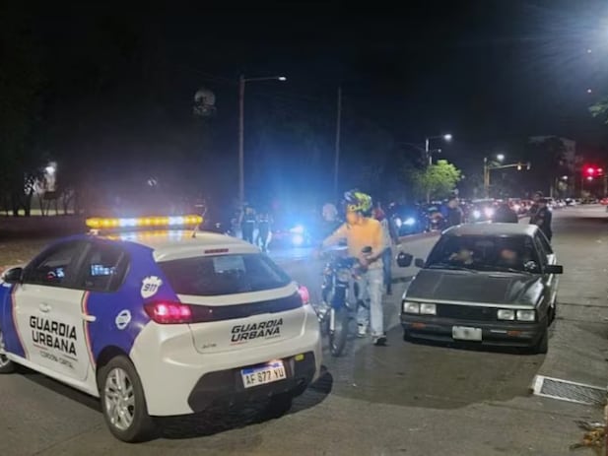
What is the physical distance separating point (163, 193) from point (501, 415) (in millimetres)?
28067

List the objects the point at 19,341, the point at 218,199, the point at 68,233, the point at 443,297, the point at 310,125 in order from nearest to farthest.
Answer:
the point at 19,341, the point at 443,297, the point at 68,233, the point at 218,199, the point at 310,125

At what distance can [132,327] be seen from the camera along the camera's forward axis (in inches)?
197

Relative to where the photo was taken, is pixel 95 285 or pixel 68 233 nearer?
pixel 95 285

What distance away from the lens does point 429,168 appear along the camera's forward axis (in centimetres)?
6206

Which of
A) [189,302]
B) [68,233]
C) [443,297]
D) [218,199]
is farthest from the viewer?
[218,199]

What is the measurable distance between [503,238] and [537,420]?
12.4 feet

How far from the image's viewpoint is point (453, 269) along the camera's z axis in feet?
29.3

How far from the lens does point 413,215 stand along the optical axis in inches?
1251

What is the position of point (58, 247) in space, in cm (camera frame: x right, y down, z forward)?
(-224, 18, 634)

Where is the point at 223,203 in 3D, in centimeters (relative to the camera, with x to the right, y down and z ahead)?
(-436, -133, 3779)

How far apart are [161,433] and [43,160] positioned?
88.3 ft

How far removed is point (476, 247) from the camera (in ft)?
30.6

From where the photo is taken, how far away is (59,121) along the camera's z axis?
2854cm

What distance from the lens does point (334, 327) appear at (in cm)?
801

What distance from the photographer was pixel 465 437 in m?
5.37

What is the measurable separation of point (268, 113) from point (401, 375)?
36.3 metres

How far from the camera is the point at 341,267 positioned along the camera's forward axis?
8322 mm

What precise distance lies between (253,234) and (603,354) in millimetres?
12925

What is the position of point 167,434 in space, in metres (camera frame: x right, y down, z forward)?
(-1.04, 1.57, 5.31)

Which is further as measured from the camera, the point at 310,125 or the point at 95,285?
the point at 310,125

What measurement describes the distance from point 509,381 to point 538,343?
3.78 feet

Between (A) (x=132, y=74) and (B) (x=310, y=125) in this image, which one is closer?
(A) (x=132, y=74)
